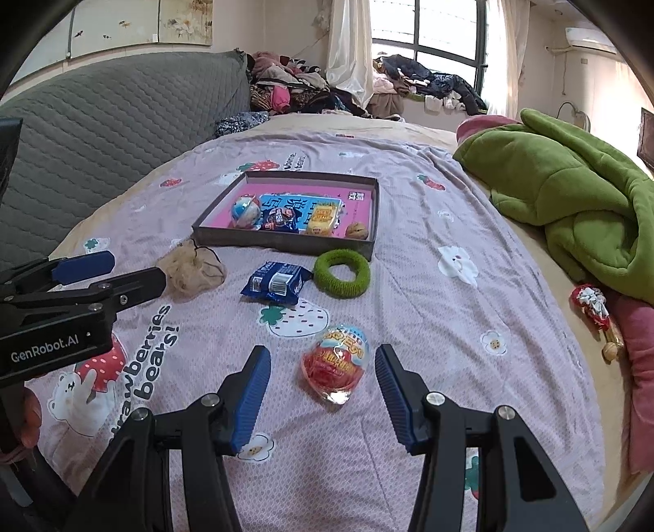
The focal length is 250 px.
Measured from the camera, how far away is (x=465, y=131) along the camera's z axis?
63.3 cm

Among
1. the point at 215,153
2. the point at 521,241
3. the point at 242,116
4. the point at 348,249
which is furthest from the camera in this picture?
the point at 242,116

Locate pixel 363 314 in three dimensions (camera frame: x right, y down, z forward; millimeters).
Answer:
(43, 33, 280)

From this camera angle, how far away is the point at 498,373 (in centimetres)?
20.5

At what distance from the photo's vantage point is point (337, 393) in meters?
0.192

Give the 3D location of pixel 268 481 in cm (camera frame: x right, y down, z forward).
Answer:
(-4.5, 15.6, 15.1)

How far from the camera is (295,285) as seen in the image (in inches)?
11.40

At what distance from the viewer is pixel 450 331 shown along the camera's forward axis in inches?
9.83

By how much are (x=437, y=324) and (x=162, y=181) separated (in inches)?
30.57

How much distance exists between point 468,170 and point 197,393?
849mm

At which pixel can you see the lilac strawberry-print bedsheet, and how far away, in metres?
[429,327], 0.260 metres

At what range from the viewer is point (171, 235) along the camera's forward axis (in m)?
0.393

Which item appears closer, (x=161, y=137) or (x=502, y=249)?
(x=502, y=249)

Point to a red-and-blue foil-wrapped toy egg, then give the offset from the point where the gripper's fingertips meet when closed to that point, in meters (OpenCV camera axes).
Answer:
[335,364], offset (0.008, 0.024, 0.060)

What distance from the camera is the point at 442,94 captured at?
1.862m

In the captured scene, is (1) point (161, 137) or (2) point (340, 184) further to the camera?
(1) point (161, 137)

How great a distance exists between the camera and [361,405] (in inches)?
7.84

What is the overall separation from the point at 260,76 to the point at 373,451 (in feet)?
7.109

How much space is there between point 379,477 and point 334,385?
90 millimetres
